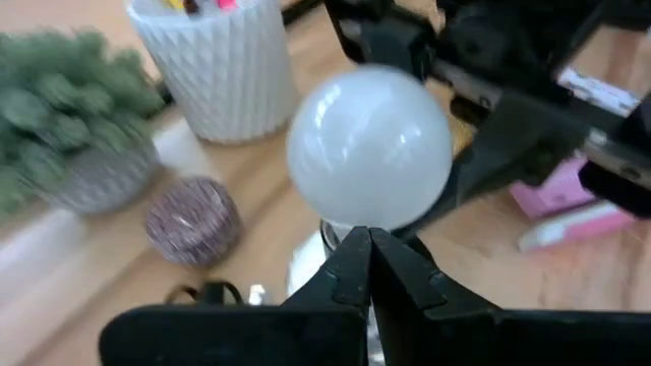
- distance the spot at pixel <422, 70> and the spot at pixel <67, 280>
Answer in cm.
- About 28.4 centimeters
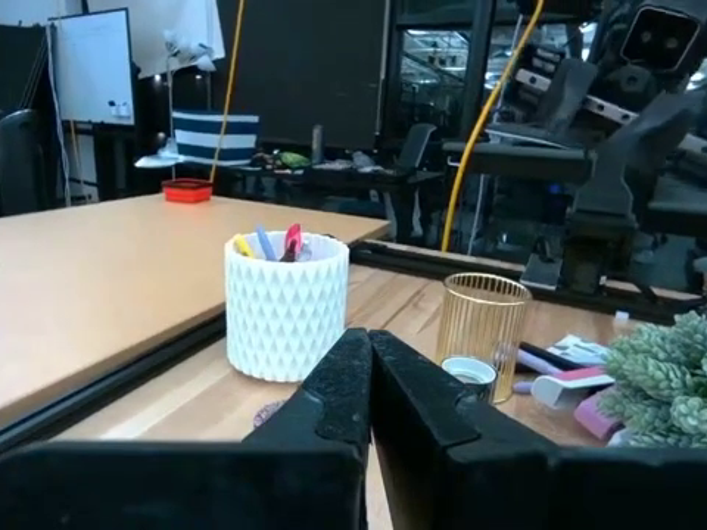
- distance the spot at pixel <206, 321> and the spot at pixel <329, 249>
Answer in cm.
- About 20.9 centimeters
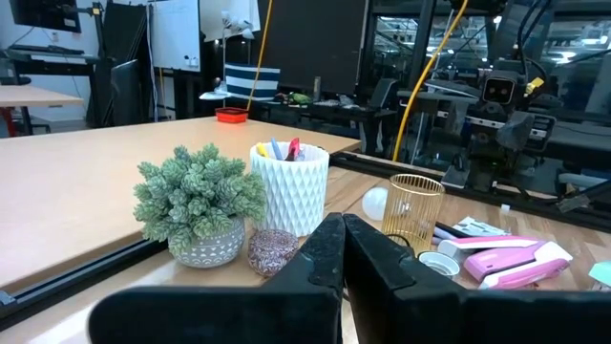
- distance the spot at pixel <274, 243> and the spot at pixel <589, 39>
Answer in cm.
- About 436.0 centimeters
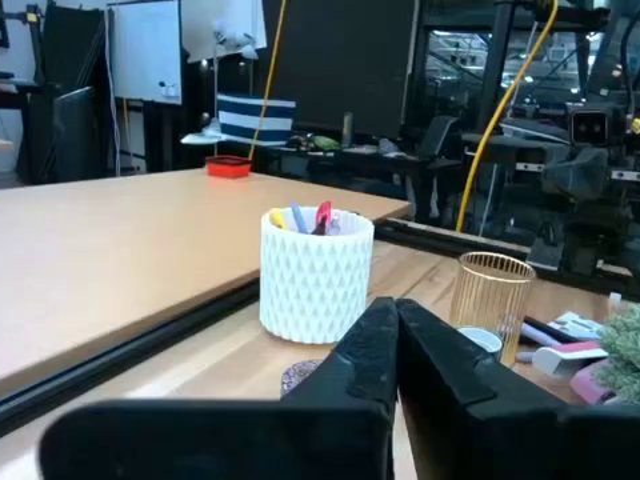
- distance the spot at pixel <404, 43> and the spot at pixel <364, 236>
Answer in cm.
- About 202.5 centimeters
